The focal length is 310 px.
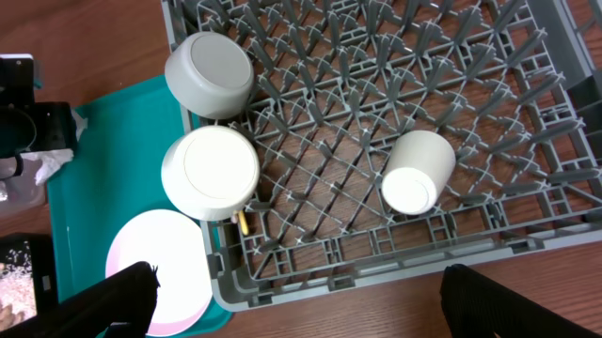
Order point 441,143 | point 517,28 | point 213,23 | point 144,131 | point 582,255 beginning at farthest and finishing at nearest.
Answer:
1. point 144,131
2. point 213,23
3. point 517,28
4. point 582,255
5. point 441,143

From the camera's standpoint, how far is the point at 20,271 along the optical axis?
527mm

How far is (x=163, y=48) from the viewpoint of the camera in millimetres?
536

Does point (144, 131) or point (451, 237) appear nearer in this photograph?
point (451, 237)

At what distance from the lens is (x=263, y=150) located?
0.463 meters

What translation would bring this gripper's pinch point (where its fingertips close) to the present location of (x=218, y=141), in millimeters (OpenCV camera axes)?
(-92, -65, 259)

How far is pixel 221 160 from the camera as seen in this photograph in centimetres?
35.1

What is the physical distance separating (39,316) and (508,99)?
486mm

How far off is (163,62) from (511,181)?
0.566 m

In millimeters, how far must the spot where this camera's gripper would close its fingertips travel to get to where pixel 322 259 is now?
348

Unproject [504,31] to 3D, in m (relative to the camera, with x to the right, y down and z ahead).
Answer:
(0.275, -0.182, 0.404)

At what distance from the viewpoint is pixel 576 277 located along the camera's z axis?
1.214 feet

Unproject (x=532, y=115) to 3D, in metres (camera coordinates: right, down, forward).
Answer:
(0.302, -0.066, 0.390)

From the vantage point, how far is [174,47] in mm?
414

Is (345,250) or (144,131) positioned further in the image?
(144,131)

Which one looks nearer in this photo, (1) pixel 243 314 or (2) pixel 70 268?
(1) pixel 243 314

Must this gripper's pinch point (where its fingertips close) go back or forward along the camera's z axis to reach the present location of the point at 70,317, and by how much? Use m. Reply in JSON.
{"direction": "back", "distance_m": 0.033}

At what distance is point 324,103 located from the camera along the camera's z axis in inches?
17.77

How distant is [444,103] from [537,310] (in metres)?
0.402

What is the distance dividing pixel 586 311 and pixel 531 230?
0.110m

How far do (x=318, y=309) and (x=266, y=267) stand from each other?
0.093 metres

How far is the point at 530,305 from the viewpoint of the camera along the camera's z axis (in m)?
0.065

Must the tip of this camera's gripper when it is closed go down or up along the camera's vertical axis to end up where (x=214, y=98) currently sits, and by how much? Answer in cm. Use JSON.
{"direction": "up", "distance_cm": 12.1}

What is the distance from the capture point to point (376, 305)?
1.353ft

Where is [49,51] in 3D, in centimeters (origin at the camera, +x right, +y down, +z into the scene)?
(-48.6, -22.7, 59.0)

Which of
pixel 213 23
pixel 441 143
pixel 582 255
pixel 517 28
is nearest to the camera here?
pixel 441 143

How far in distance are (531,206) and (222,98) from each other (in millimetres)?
415
